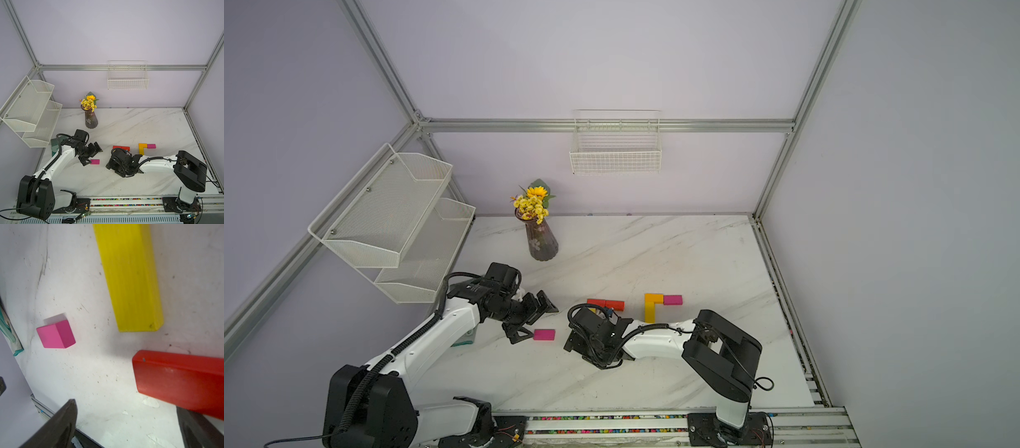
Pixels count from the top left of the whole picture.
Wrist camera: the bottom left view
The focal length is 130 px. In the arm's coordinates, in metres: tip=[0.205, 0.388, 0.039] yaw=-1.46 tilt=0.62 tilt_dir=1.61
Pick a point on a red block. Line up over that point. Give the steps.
Red block: at (189, 385)
Spot straight below the gripper: (142, 384)
Gap right in the picture ≈ 0.036 m
Gap up in the picture ≈ 0.031 m
Picture right, in the arm's axes = (cos(yaw), sin(yaw)) = (cos(-1.46), sin(-1.46)) = (0.111, -0.994)
Picture up, in the arm's axes = (-sin(yaw), cos(yaw)) = (0.994, 0.111)
Move = gap right × picture right + gap up × picture up = 0.036 × (0.111, -0.994) + 0.031 × (0.994, 0.111) = (0.035, -0.032) m
New position = tip + move = (0.205, 0.388) + (0.035, -0.032) = (0.240, 0.356) m
Distance to move = √(0.035² + (-0.032)²) = 0.047 m
Lined up before moving (within 0.02 m)? 0.047 ≥ 0.02, so no
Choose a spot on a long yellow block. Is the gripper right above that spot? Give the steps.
Long yellow block: at (129, 276)
Spot straight below the gripper: (142, 384)
Gap right in the picture ≈ -0.005 m
Gap up in the picture ≈ 0.084 m
Picture right, in the arm's axes = (cos(yaw), sin(yaw)) = (cos(-1.46), sin(-1.46)) = (0.111, -0.994)
Picture up, in the arm's axes = (-sin(yaw), cos(yaw)) = (0.994, 0.111)
Move = gap right × picture right + gap up × picture up = -0.005 × (0.111, -0.994) + 0.084 × (0.994, 0.111) = (0.083, 0.014) m
New position = tip + move = (0.205, 0.388) + (0.083, 0.014) = (0.288, 0.402) m
Distance to move = √(0.083² + 0.014²) = 0.084 m
Lined up (within 0.02 m)? 0.084 ≥ 0.02, so no
